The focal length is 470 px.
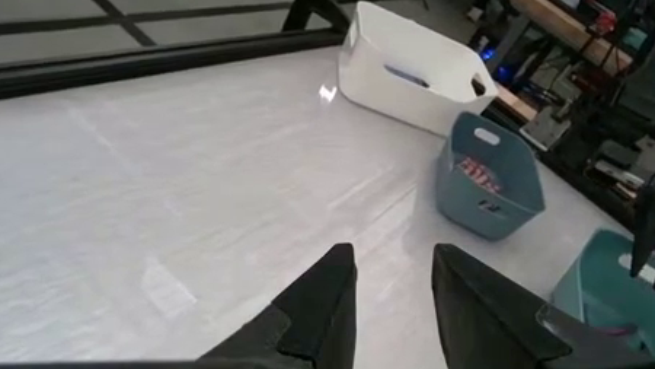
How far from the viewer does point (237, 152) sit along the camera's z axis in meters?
0.45

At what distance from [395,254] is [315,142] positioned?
0.16m

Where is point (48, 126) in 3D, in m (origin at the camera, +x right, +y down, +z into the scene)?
(-0.219, -0.046, 0.380)

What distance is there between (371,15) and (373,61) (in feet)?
0.44

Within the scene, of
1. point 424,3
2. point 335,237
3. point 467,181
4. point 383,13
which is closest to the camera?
point 335,237

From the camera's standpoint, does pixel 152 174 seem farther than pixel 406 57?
No

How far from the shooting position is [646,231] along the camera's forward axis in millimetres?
406

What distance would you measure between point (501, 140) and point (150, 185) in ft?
1.44

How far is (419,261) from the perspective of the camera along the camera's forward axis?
1.443 ft

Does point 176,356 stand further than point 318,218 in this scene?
No

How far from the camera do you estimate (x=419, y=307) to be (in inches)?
15.69

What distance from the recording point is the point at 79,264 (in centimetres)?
30.6

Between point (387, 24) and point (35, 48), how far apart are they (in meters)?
1.39

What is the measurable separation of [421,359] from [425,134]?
345 millimetres

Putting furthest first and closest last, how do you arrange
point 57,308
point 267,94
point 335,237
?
1. point 267,94
2. point 335,237
3. point 57,308

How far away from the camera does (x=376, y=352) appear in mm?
348

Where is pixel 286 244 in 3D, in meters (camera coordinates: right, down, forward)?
(-0.033, 0.049, 0.390)

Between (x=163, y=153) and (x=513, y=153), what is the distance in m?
0.43

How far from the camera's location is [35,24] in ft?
5.49

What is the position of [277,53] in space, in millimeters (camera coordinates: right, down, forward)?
(-66, -175, 634)

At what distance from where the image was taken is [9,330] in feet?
0.86

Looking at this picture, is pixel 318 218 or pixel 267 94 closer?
pixel 318 218

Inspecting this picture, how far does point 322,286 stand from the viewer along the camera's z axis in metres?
0.08
